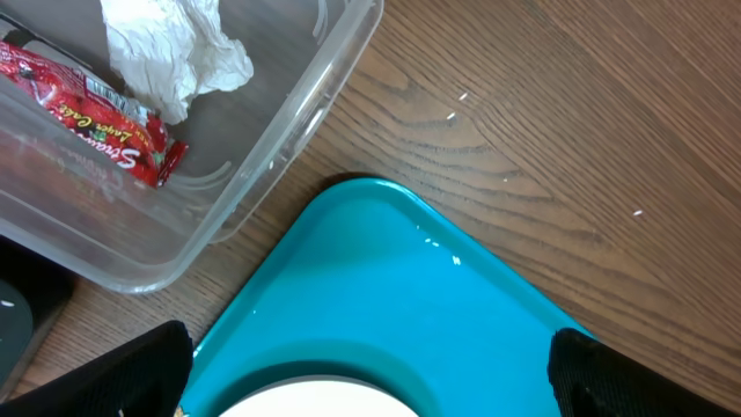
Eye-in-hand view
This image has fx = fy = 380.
Q: TCP to the red wrapper at (107, 117), side/vertical/depth components?
A: 5.3 in left, 1.2 in up, 4.8 in forward.
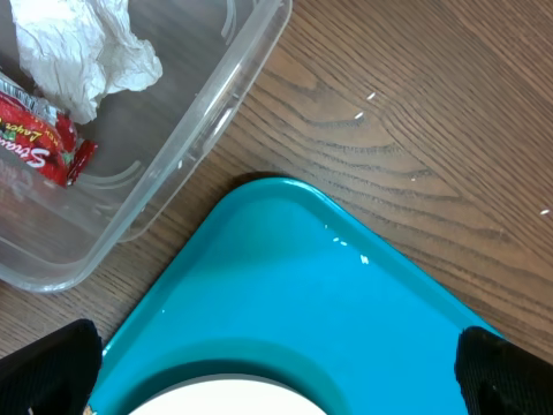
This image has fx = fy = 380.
Q: TCP to the red wrapper at (16, 117), side/vertical/depth components?
A: 5.3 in left, 1.2 in up, 4.8 in forward.
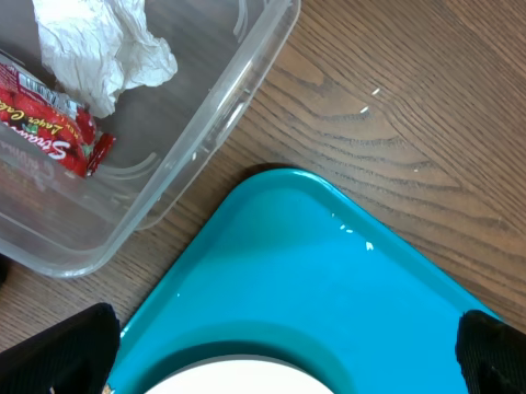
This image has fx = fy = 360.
Q: TCP to the red snack wrapper at (38, 111), side/vertical/depth components?
A: 5.3 in left, 1.2 in up, 4.8 in forward.
